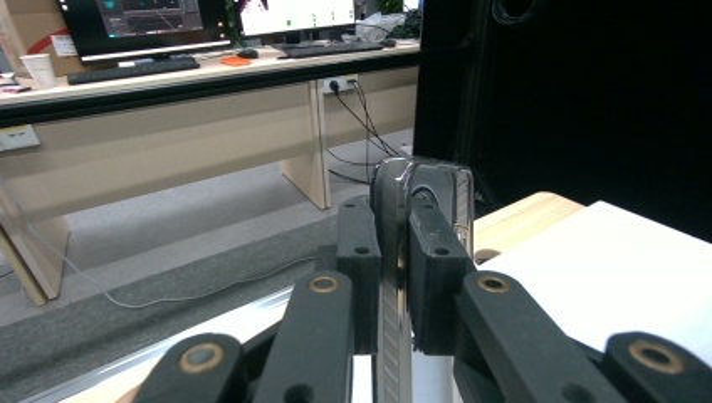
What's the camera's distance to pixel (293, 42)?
Looks like 186.6 centimetres.
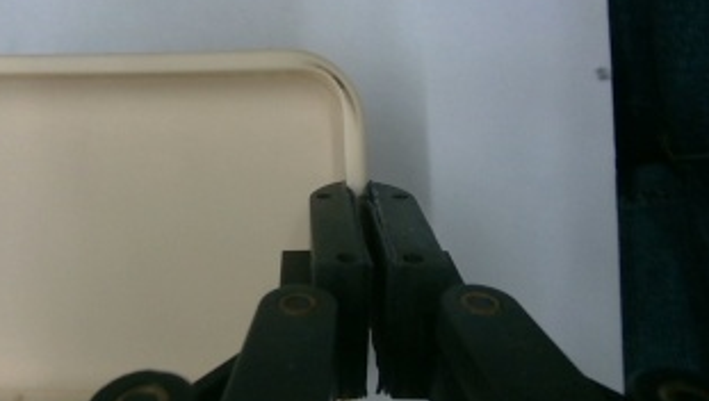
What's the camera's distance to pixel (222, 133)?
Looks like 9.6 centimetres.
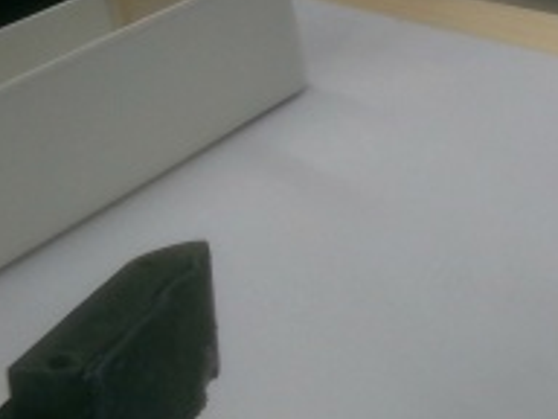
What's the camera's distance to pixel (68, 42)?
Looks like 46.2 centimetres.
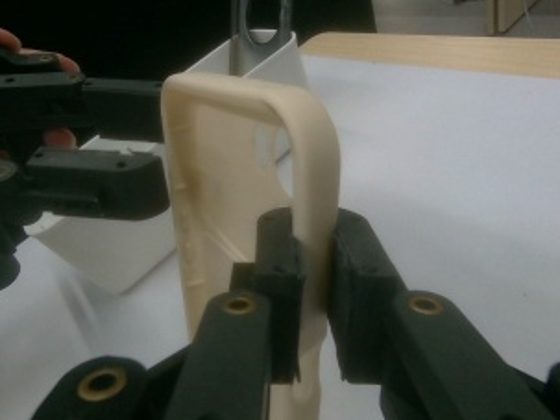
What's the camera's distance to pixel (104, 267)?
Looks like 31.8 centimetres.
